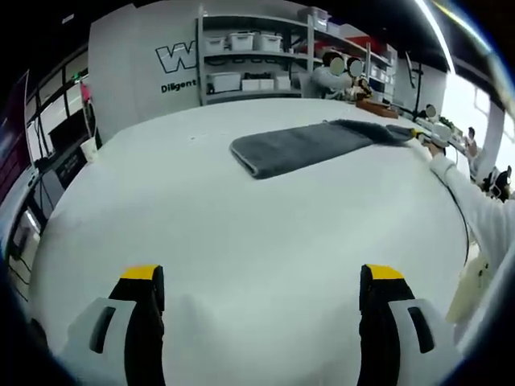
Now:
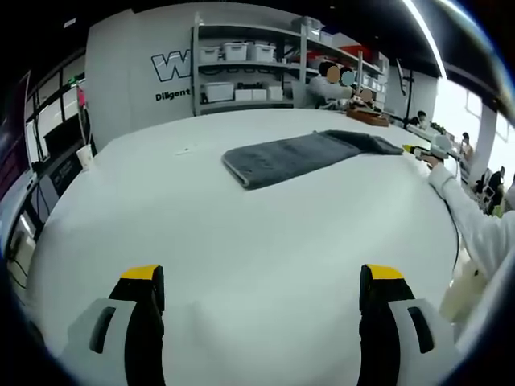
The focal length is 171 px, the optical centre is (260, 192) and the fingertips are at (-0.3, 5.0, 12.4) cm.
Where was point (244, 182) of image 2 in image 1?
[253, 171]
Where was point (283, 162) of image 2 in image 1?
[294, 151]
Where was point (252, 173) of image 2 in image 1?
[262, 162]
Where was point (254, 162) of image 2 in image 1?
[264, 151]
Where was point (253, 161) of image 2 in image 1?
[263, 149]
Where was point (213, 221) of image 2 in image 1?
[220, 212]
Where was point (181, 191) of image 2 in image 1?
[187, 181]
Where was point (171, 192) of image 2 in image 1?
[177, 182]
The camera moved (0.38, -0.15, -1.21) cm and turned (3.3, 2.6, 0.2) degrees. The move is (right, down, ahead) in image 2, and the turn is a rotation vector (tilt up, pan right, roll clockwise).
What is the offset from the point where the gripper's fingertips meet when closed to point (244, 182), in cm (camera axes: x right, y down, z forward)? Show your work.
Same point in image 1: (253, 171)
Lens distortion: small
Without the rotation = (253, 171) rotated by (-3.3, -2.6, -0.2) degrees = (245, 181)
Disparity in x = 245 - 244 = 1 px, too small to triangulate
Depth by eye ~ 28.5 cm
Right of the camera = (x - centre x) * depth / focal length = (244 - 260) * 28.5 / 171 = -2.7 cm
Down from the camera = (y - centre y) * depth / focal length = (182 - 192) * 28.5 / 171 = -1.7 cm
Offset = (right, down, depth) - fingertips = (-2.7, -1.7, 28.5) - (-0.3, 5.0, 12.4) = (-2.4, -6.7, 16.1) cm
Is that point where the fingertips would close? no
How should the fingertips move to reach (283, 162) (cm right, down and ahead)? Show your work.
Same point in image 1: (294, 151)
Lens distortion: small
Without the rotation = (294, 151) rotated by (-3.3, -2.6, -0.2) degrees = (286, 161)
Disparity in x = 286 - 283 = 3 px, too small to triangulate
Depth by eye ~ 34.0 cm
Right of the camera ~ 4.8 cm
Down from the camera ~ -6.0 cm
Offset = (right, down, depth) - fingertips = (4.8, -6.0, 34.0) - (-0.3, 5.0, 12.4) = (5.1, -11.0, 21.6) cm
Is that point where the fingertips would close? no
